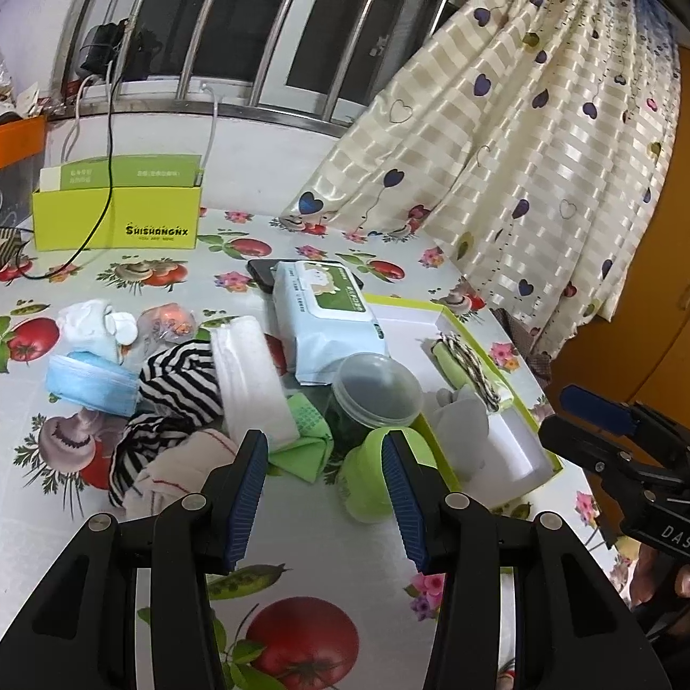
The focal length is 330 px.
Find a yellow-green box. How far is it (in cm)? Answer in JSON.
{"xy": [142, 216], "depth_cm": 37.6}
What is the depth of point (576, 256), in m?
0.658
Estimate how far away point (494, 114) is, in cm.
44.6
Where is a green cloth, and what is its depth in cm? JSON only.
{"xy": [304, 458], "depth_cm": 23.2}
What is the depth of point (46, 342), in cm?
23.6
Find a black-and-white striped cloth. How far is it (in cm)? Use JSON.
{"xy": [178, 381], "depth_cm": 22.2}
